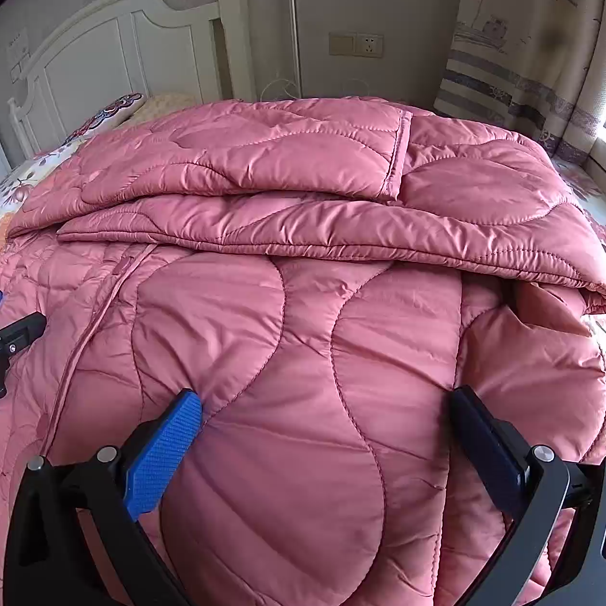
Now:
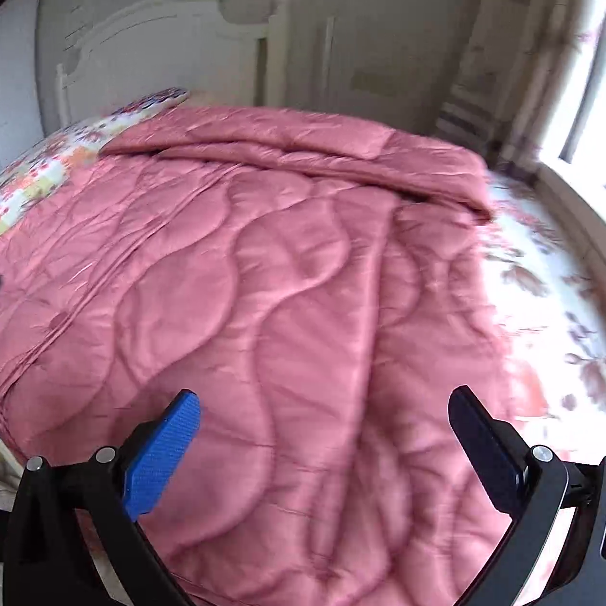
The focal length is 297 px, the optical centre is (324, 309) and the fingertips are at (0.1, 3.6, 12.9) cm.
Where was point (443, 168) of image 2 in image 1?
[528, 203]
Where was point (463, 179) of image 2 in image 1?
[564, 224]
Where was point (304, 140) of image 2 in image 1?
[260, 171]
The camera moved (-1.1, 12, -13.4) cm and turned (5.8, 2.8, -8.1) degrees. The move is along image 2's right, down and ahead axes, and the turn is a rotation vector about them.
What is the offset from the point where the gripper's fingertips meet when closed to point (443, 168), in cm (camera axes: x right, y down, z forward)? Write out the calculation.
Same point in image 1: (528, 203)
Lens distortion: too large to triangulate
Estimated depth ~ 26.9 cm
Right of the camera ~ 12.4 cm
Down from the camera ~ -14.8 cm
Offset = (right, down, depth) - fingertips = (12.4, -14.8, 26.9) - (0.1, 3.6, 12.9) = (12.3, -18.4, 14.0) cm
Would closing now pinch that exact spot? no
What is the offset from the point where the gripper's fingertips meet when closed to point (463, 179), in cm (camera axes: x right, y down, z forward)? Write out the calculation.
Same point in image 1: (564, 224)
Lens distortion: too large to triangulate
Estimated depth ~ 25.8 cm
Right of the camera ~ 14.1 cm
Down from the camera ~ -13.3 cm
Offset = (right, down, depth) - fingertips = (14.1, -13.3, 25.8) - (0.1, 3.6, 12.9) = (14.0, -16.9, 12.9) cm
Would closing now pinch that exact spot? no
